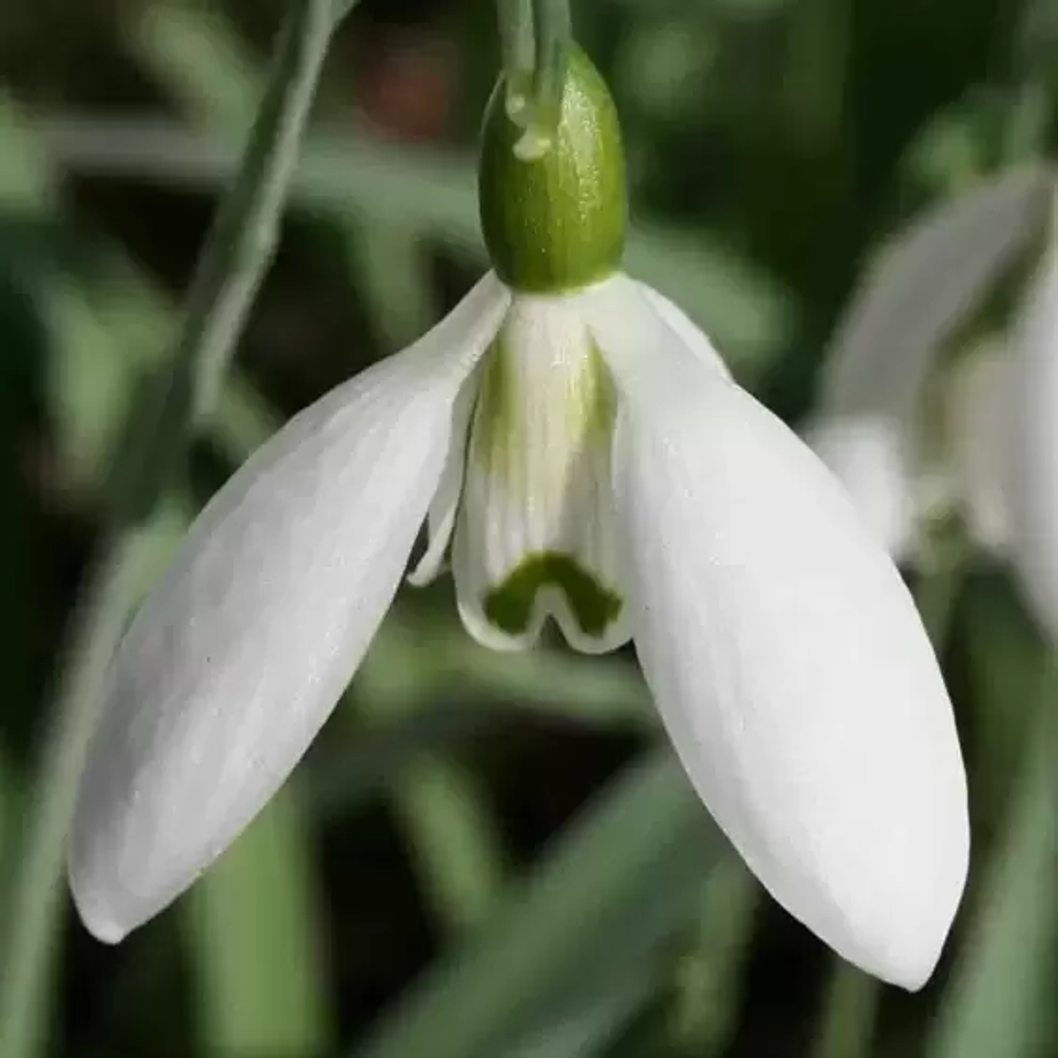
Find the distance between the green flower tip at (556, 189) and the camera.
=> Close to 89 millimetres.
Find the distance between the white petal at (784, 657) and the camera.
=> Close to 86 millimetres.
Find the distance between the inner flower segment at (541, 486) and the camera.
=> Close to 94 millimetres.
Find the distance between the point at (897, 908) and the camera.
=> Close to 86 millimetres.
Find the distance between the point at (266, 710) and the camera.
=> Close to 88 millimetres.
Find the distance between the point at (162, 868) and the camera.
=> Close to 89 millimetres.
